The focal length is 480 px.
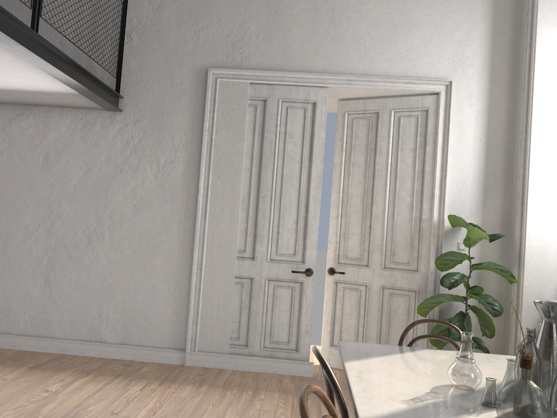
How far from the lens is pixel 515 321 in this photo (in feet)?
14.0

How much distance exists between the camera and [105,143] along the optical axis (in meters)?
4.87

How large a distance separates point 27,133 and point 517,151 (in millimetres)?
4814

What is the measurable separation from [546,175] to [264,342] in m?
2.99

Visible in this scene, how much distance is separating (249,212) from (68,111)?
2120 mm

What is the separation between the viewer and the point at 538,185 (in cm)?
422

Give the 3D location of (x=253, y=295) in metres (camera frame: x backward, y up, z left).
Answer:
(-4.71, -0.80, 0.25)

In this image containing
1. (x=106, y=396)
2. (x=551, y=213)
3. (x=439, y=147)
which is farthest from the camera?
(x=439, y=147)

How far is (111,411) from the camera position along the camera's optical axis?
11.2 ft

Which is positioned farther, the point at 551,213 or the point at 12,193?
the point at 12,193

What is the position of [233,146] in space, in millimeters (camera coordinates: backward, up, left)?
(-4782, 659, 450)

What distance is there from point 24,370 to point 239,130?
2.90 meters

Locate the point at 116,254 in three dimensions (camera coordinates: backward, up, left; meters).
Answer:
(-4.81, -0.42, 1.61)

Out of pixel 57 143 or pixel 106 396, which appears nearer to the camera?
pixel 106 396

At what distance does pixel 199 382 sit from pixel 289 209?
1794mm

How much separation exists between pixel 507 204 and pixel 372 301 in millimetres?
1590

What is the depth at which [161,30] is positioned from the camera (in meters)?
4.88

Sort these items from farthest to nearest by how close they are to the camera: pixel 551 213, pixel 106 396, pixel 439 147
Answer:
1. pixel 439 147
2. pixel 551 213
3. pixel 106 396

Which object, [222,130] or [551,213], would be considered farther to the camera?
[222,130]

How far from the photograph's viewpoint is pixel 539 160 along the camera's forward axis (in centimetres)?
423

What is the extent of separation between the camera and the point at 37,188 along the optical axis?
193 inches

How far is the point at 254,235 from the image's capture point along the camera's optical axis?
476cm

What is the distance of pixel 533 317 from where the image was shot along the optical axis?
4.17 metres
